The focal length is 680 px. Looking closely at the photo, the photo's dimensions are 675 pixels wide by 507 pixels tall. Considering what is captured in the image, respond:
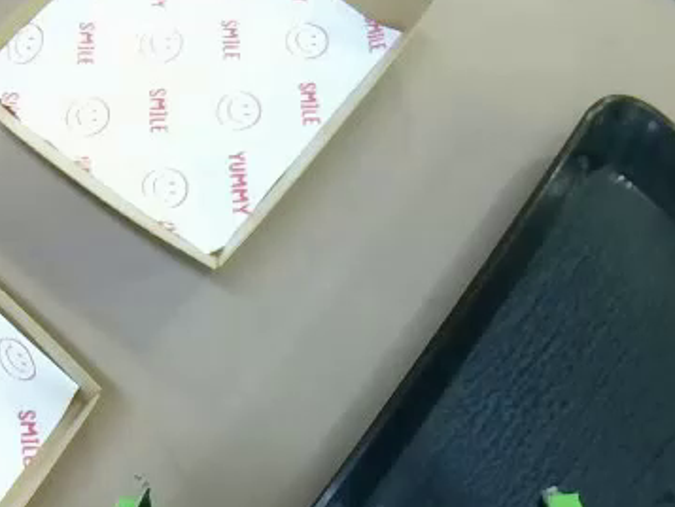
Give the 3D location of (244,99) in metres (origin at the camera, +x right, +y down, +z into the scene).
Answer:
(-0.037, -0.063, 0.273)

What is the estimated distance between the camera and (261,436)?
9.61 inches

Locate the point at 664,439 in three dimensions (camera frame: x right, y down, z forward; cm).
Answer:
(13.8, 7.6, 25.8)

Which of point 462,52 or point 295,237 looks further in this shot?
point 462,52

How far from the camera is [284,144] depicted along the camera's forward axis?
10.67 inches

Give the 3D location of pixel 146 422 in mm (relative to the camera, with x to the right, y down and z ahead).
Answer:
(-70, 61, 240)

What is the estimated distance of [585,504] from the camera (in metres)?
0.246

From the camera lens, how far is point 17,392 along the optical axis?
0.234 metres

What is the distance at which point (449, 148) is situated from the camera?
0.934 ft

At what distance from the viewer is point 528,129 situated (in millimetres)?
293

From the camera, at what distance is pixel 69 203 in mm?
257

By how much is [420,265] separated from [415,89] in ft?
0.258

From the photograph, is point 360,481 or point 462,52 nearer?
point 360,481

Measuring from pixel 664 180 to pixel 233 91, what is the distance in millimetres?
191

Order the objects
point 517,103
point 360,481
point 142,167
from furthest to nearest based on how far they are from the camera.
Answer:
1. point 517,103
2. point 142,167
3. point 360,481

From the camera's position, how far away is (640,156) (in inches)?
11.13

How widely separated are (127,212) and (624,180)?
0.210m

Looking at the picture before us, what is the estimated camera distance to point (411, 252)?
270mm

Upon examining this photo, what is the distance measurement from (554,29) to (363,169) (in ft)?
0.414

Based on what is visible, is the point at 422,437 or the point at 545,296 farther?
the point at 545,296

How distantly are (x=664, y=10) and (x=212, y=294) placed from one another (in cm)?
27.9

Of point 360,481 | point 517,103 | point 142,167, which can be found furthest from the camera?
point 517,103
